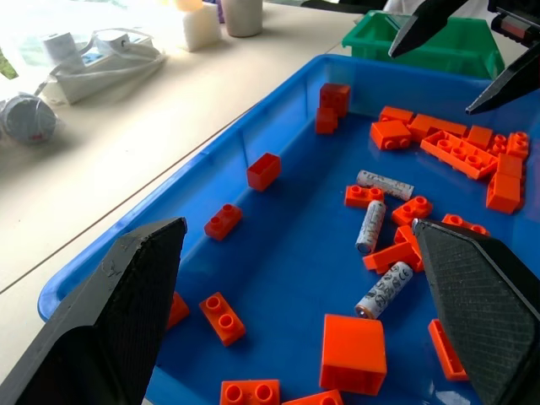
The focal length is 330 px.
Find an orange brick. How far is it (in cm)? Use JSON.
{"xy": [228, 325], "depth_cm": 20.0}
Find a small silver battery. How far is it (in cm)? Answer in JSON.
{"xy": [374, 218], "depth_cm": 25.2}
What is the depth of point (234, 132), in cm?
26.8
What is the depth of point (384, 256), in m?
0.226
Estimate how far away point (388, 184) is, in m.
0.281
